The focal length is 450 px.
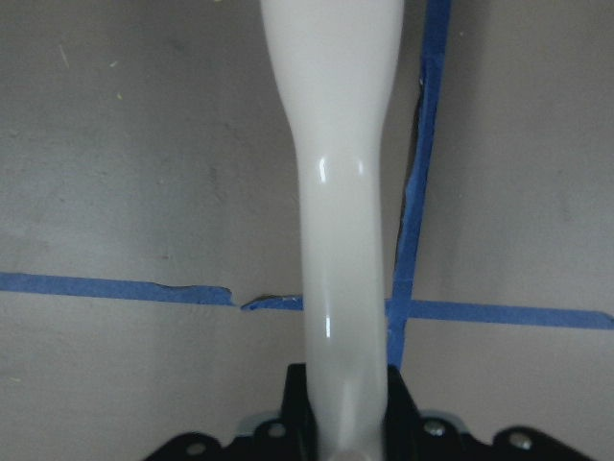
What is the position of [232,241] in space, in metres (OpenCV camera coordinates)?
(-0.036, 0.004, 0.213)

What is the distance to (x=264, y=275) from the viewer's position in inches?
8.57

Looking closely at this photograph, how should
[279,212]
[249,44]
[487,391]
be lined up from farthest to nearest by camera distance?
[487,391], [279,212], [249,44]

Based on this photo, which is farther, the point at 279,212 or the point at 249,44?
the point at 279,212

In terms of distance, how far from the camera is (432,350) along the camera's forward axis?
0.752 feet

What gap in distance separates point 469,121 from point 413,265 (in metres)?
0.071

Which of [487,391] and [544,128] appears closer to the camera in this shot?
[544,128]

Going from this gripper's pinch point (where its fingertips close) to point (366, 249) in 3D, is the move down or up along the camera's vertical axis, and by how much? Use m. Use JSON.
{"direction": "up", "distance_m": 0.053}

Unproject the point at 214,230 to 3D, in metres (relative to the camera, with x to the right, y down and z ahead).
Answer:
(-0.044, -0.001, 0.211)

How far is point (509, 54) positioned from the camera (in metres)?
0.187

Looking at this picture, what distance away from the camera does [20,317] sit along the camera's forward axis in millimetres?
225

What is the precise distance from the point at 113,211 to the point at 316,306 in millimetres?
128

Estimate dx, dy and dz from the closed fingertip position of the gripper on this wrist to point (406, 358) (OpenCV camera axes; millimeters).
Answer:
(39, 8, 70)

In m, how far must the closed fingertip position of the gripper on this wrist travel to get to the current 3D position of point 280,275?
0.073

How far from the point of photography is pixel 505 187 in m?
0.204

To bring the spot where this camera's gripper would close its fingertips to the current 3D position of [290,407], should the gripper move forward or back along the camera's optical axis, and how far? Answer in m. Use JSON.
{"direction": "back", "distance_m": 0.033}

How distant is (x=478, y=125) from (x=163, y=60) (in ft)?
0.456

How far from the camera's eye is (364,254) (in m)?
0.124

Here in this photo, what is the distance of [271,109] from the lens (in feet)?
0.639

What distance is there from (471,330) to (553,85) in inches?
4.74

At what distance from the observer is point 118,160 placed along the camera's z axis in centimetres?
20.2

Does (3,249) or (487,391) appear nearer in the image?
(3,249)

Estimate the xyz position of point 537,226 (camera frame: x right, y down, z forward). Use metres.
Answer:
(0.108, -0.003, 0.210)

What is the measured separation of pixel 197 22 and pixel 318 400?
15.5cm

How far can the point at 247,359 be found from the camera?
23.2 cm

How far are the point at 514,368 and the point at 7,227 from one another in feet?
0.861

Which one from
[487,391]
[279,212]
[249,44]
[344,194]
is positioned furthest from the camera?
[487,391]
